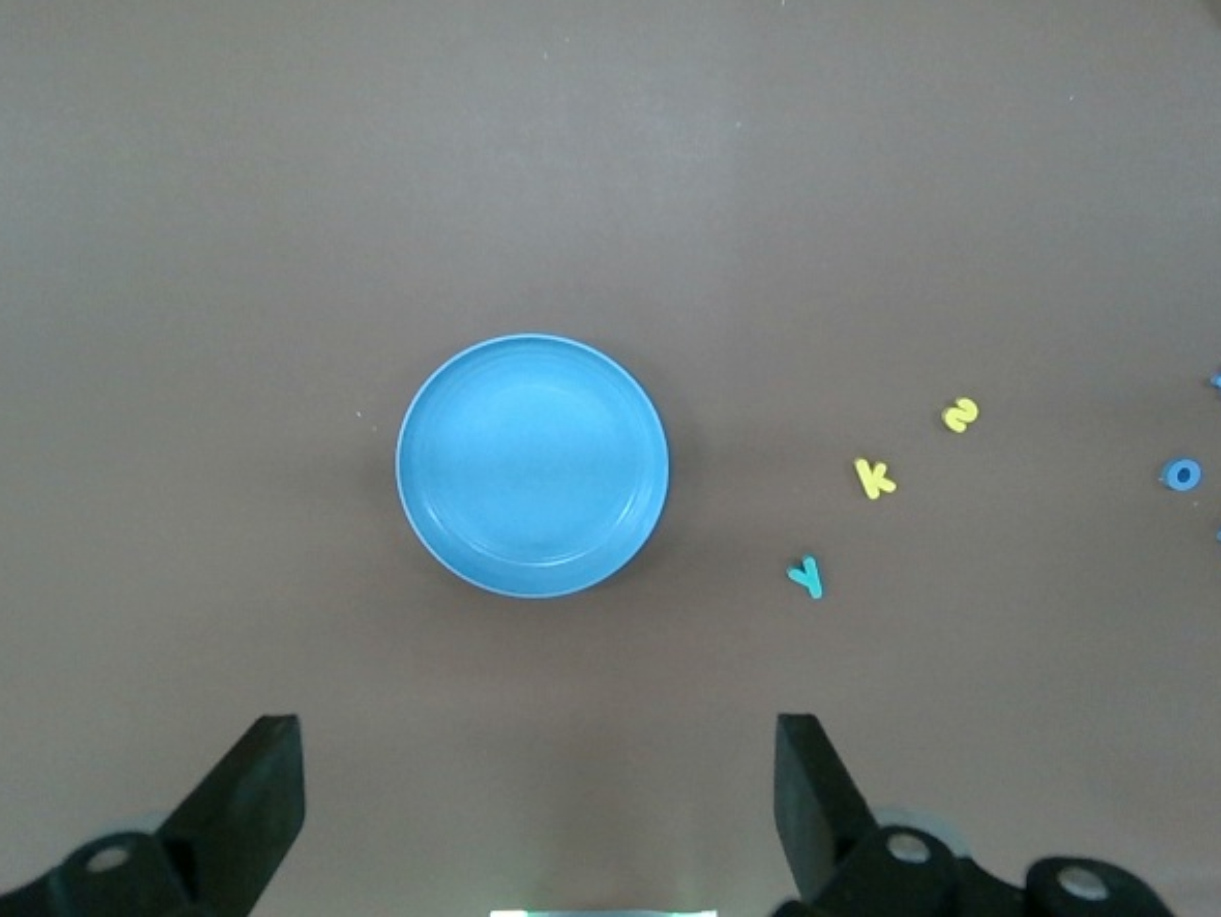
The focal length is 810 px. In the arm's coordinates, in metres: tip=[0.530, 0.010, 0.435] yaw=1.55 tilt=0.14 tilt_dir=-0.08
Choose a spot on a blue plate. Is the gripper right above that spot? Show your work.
Blue plate: pixel (532, 450)
Going straight down, the gripper lands at: (581, 383)
Gap right in the picture ≈ -0.038 m
Gap up in the picture ≈ -0.050 m
Picture right, in the arm's axes = (cos(yaw), sin(yaw)) = (cos(1.55), sin(1.55)) = (0.021, 1.000)
Picture up, in the arm's axes = (-sin(yaw), cos(yaw)) = (-1.000, 0.021)
Move = gap right × picture right + gap up × picture up = -0.038 × (0.021, 1.000) + (-0.050) × (-1.000, 0.021) = (0.049, -0.039) m
Target = tip + move = (0.530, 0.010) + (0.049, -0.039) = (0.579, -0.029) m
Distance to move = √(0.049² + (-0.039)²) = 0.063 m
Lined up (within 0.02 m)? 0.063 ≥ 0.02, so no
